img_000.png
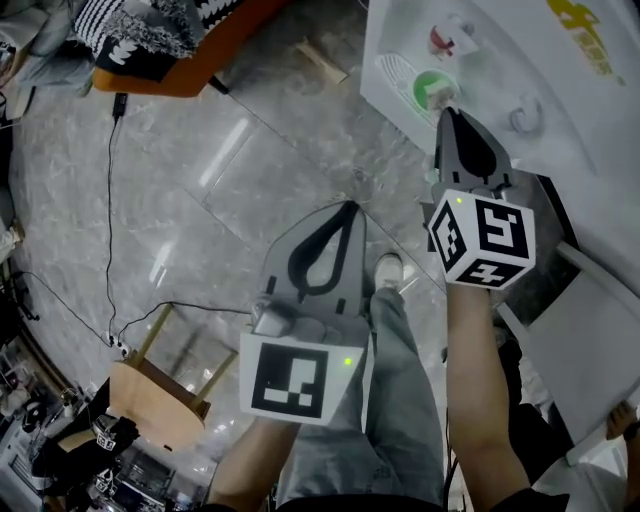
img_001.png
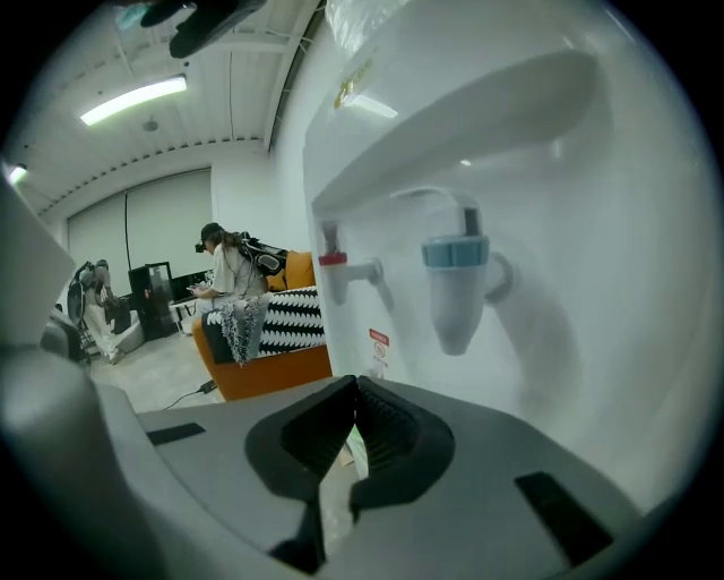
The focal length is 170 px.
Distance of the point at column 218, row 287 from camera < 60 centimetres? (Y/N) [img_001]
N

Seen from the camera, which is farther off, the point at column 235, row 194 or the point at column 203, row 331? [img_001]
point at column 235, row 194

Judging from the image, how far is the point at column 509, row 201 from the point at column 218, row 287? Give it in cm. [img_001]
141.0

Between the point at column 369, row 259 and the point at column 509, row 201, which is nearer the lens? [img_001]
point at column 509, row 201

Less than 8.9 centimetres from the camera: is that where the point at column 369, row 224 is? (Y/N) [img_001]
N

